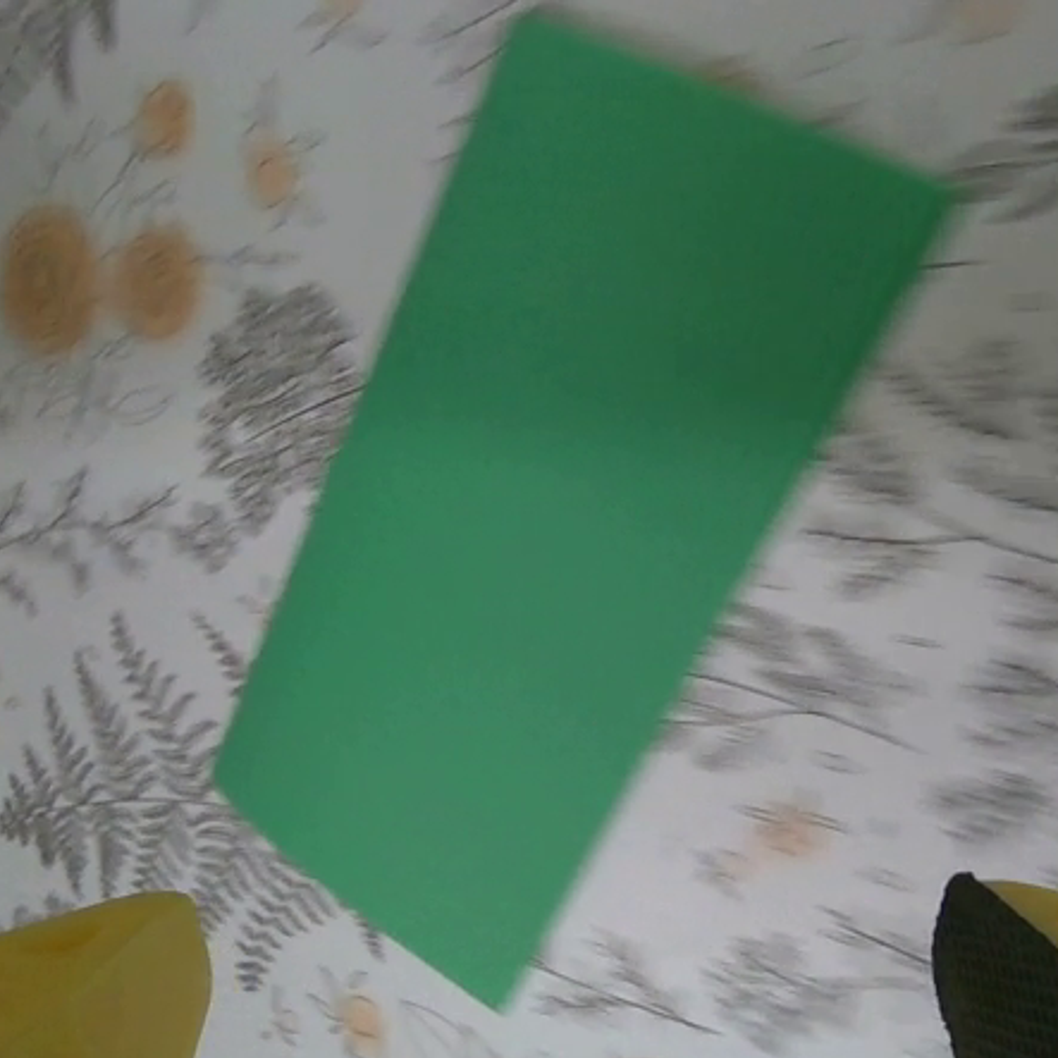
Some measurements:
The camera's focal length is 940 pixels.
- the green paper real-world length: 20 cm
